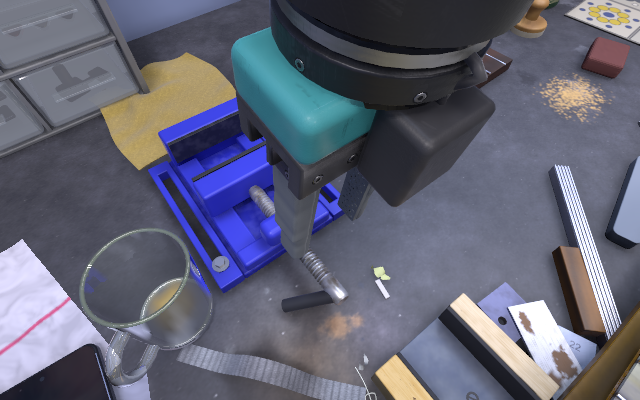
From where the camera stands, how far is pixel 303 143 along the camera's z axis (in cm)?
9.2

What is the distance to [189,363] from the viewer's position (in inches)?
10.59

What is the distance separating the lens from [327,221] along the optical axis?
1.100ft

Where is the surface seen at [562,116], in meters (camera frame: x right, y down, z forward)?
(0.304, -0.105, 0.433)

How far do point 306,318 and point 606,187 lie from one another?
346 millimetres

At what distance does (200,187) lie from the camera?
304 mm

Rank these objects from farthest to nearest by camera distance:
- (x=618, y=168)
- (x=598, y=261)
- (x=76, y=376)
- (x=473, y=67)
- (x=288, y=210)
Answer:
(x=618, y=168) > (x=598, y=261) > (x=76, y=376) > (x=288, y=210) > (x=473, y=67)

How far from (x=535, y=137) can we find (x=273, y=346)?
1.233ft

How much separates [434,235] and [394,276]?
6.1 centimetres

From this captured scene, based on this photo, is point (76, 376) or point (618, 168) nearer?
point (76, 376)

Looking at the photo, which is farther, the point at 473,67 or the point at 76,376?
the point at 76,376

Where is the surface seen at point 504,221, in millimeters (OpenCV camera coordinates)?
(184, 21, 345)

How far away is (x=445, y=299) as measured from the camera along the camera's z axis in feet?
0.982

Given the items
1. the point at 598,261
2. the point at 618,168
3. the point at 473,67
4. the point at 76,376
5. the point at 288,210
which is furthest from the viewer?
the point at 618,168

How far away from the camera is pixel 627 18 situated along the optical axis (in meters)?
0.562

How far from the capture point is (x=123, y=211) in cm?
35.1

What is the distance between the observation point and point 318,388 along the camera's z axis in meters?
0.258

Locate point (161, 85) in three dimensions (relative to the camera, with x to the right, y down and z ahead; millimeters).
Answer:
(-213, -154, 464)

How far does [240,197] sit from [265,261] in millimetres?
65

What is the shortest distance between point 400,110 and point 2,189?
0.450 metres

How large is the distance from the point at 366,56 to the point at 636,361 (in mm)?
267

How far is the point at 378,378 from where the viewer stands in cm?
23.8

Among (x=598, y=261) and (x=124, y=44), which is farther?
(x=124, y=44)
